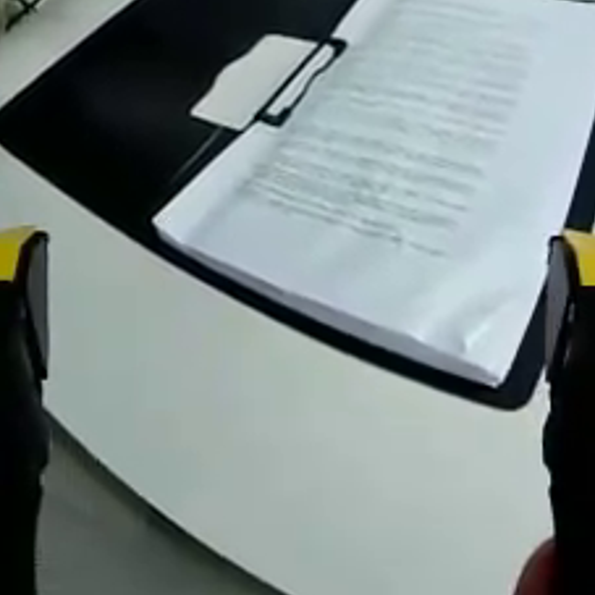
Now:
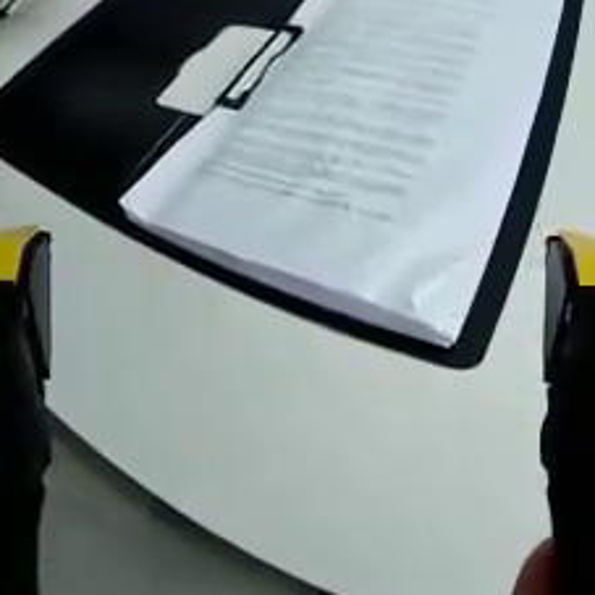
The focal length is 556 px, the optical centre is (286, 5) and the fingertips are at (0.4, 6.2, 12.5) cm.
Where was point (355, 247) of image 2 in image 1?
[405, 284]
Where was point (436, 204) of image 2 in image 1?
[487, 239]
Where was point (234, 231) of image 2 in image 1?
[276, 260]
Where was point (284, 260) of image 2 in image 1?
[329, 294]
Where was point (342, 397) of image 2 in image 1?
[383, 436]
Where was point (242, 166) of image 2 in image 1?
[283, 189]
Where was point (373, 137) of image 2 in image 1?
[422, 165]
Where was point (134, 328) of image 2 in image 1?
[166, 356]
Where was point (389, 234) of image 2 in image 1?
[440, 270]
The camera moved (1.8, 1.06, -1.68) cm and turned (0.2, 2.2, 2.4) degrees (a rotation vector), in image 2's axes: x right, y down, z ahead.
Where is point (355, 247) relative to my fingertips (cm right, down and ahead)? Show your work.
Match in image 1: (405, 284)
Lens distortion: too large to triangulate
Estimated depth ≈ 25.6 cm
Right of the camera ≈ 3.4 cm
Down from the camera ≈ 12.1 cm
From the fingertips = (right, down, depth) - fingertips = (3.4, 12.1, 25.6) - (0.4, 6.2, 12.5) = (3.0, 5.9, 13.1) cm
Would closing now pinch that exact spot? no
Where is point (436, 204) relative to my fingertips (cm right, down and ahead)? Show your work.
Match in image 1: (487, 239)
Lens distortion: too large to triangulate
Estimated depth ≈ 26.7 cm
Right of the camera ≈ 7.7 cm
Down from the camera ≈ 10.3 cm
From the fingertips = (right, down, depth) - fingertips = (7.7, 10.3, 26.7) - (0.4, 6.2, 12.5) = (7.3, 4.1, 14.2) cm
Would closing now pinch that exact spot? no
